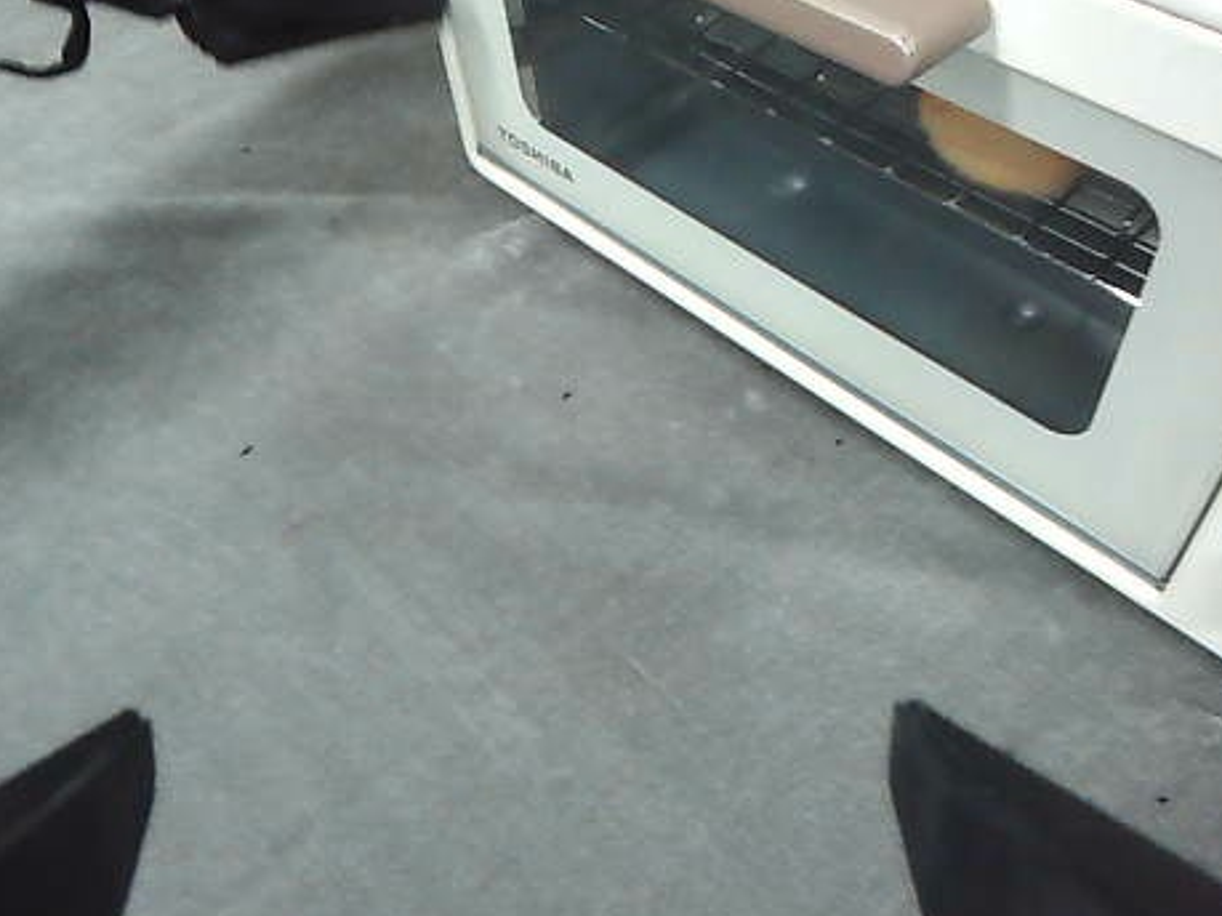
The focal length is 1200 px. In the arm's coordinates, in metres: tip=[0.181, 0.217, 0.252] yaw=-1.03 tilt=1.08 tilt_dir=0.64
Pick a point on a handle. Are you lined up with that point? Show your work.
Handle: pixel (887, 19)
Where the gripper would land, going straight down: below the image
Offset right in the image ~ 0.068 m
Offset up in the image ~ 0.164 m
Image right, in the arm's axes = (cos(yaw), sin(yaw)) = (cos(-1.03), sin(-1.03)) = (0.515, -0.857)
Image up, in the arm's axes = (-sin(yaw), cos(yaw)) = (0.857, 0.515)
Move = offset right * image right + offset up * image up = 0.068 * (0.515, -0.857) + 0.164 * (0.857, 0.515) = (0.176, 0.026) m
Target = tip + move = (0.181, 0.217) + (0.176, 0.026) = (0.357, 0.243) m
Length of the move = sqrt(0.176**2 + 0.026**2) = 0.178 m
Lined up (within 0.02 m)? 0.178 >= 0.02, so no
